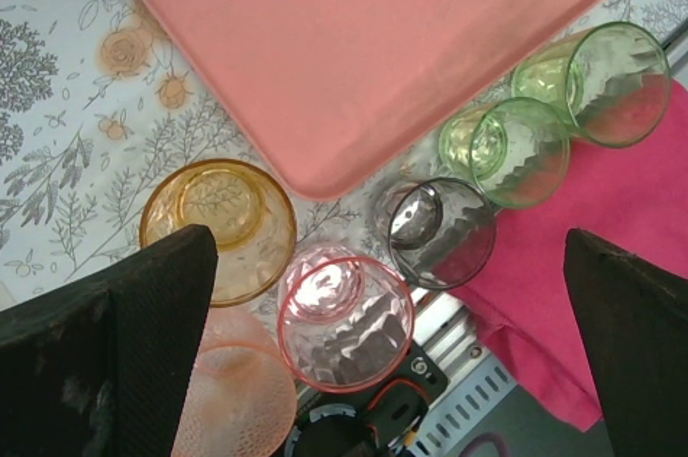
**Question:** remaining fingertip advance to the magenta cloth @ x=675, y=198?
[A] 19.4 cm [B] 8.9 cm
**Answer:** A

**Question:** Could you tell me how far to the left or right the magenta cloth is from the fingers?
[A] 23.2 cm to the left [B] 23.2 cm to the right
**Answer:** B

